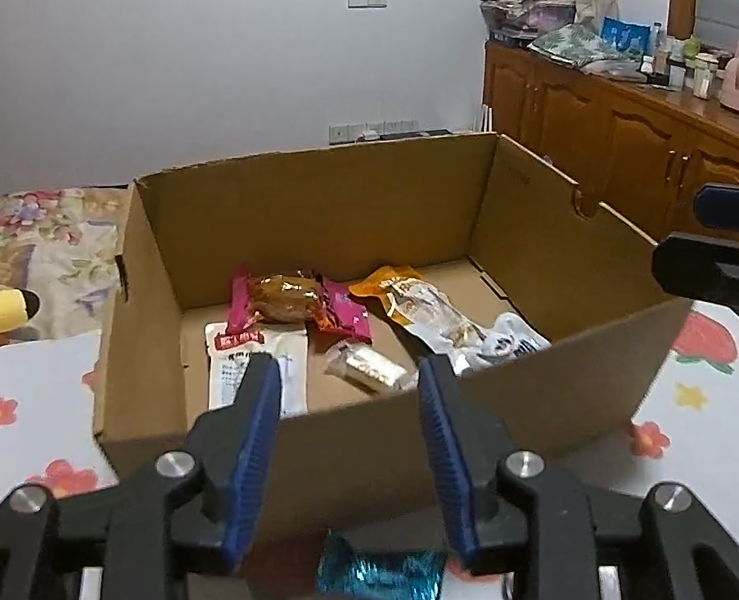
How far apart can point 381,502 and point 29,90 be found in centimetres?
205.4

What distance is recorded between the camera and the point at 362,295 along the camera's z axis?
0.412 meters

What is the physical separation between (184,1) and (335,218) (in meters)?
1.695

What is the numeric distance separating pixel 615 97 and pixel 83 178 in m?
2.079

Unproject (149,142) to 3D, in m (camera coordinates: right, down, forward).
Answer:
(-0.903, -0.627, 1.846)

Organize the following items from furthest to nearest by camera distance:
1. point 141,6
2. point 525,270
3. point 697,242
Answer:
point 141,6
point 525,270
point 697,242

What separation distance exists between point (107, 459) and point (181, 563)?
12.1 centimetres

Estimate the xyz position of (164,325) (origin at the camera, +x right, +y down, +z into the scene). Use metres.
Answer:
(-0.139, 0.020, 0.323)

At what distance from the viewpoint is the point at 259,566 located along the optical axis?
0.791 feet

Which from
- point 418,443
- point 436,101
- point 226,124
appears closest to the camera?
point 418,443

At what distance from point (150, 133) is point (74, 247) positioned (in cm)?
103.9

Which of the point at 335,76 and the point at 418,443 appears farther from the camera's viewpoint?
the point at 335,76

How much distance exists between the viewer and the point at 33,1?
4.329 feet

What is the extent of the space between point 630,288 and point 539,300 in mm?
94

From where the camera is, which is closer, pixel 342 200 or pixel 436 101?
pixel 342 200

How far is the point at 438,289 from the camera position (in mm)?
398

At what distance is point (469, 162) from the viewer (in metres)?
0.413

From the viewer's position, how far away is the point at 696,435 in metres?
0.301

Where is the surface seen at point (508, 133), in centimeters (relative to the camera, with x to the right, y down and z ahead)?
(63.6, -73.6, 212.3)

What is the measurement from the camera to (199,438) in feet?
0.290

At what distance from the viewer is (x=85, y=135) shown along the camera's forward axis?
1717 millimetres

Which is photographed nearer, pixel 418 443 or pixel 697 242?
pixel 697 242

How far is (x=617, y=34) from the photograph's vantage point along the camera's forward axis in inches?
64.39
